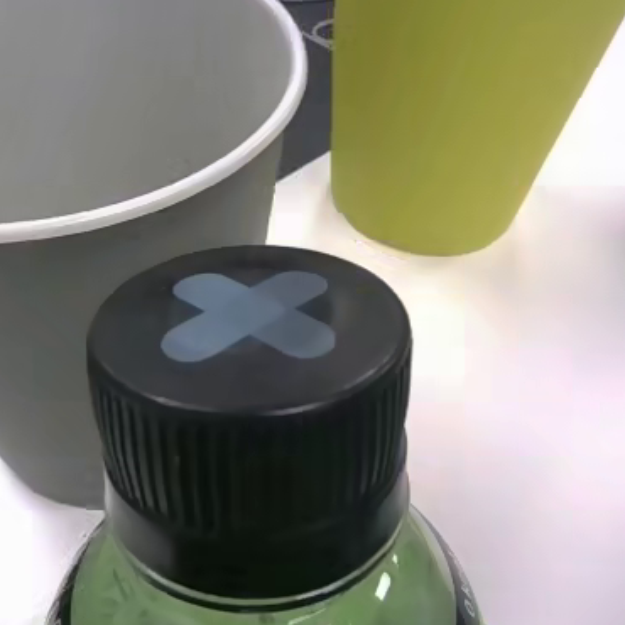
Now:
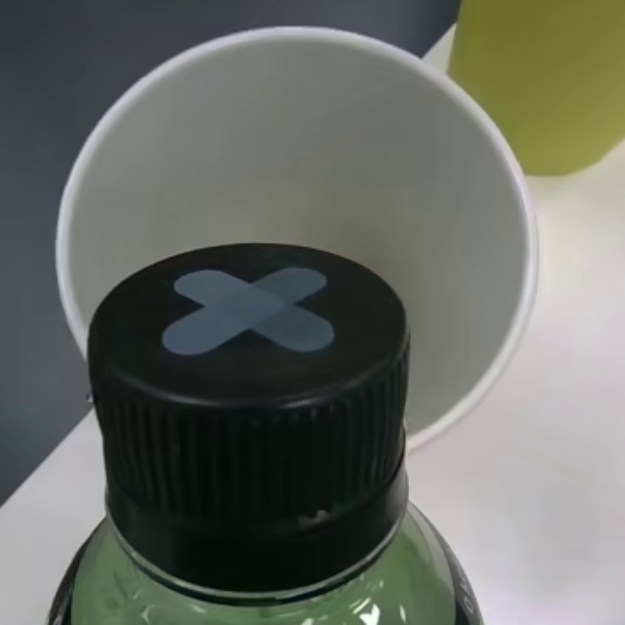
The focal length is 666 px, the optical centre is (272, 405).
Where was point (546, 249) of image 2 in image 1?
[427, 314]
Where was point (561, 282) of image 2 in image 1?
[443, 344]
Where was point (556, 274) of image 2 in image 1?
[438, 337]
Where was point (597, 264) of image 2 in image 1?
[483, 331]
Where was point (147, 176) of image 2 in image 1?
out of view
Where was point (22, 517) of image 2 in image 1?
out of view
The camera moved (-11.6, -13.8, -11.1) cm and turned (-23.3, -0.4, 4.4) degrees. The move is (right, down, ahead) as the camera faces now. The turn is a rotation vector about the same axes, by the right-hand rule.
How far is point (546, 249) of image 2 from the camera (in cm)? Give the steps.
In image 1: (427, 314)
Lens distortion: small
Without the rotation = (427, 314) rotated by (23.3, 0.4, -4.4) degrees = (437, -12)
Parallax in y = -12 - 249 = -261 px
Pixels from centre = -12 - 405 = -417 px
Depth = (focal length * move down - pixels from centre * move ahead) / parallax = (666 * (-13.8) - (-417) * (-11.1)) / (-261) = (-9190.8 - 4628.7) / (-261) = -13819.5 / (-261) = 52.9 cm
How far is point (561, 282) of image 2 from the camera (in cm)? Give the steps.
In image 1: (443, 344)
Lens distortion: small
Without the rotation = (443, 344) rotated by (23.3, 0.4, -4.4) degrees = (455, 27)
Parallax in y = 27 - 282 = -255 px
Pixels from centre = 27 - 405 = -378 px
Depth = (focal length * move down - pixels from centre * move ahead) / parallax = (666 * (-13.8) - (-378) * (-11.1)) / (-255) = (-9190.8 - 4195.8) / (-255) = -13386.6 / (-255) = 52.5 cm
